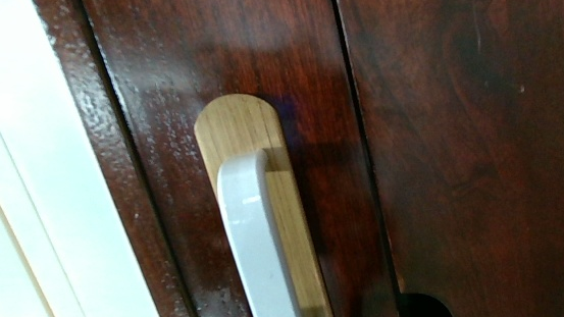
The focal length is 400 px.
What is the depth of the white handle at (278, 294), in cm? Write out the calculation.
Real span ≈ 1.5 cm
Edge pixels: (249, 302), (294, 291)
Span in pixels = sqrt((294 - 249)^2 + (302 - 291)^2) = 46 px
Distance = focal length * real span / span in pixels = 400 * 1.5 / 46 = 13.0 cm
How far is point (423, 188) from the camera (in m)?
0.150
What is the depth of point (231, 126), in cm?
13.9
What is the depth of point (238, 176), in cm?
12.2
